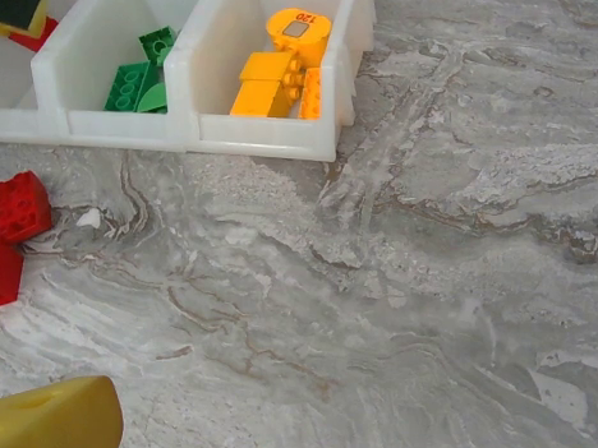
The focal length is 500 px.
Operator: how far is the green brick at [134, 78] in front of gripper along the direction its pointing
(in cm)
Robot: 38.0 cm
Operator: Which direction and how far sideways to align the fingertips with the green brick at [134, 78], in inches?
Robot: 7.9 in to the left
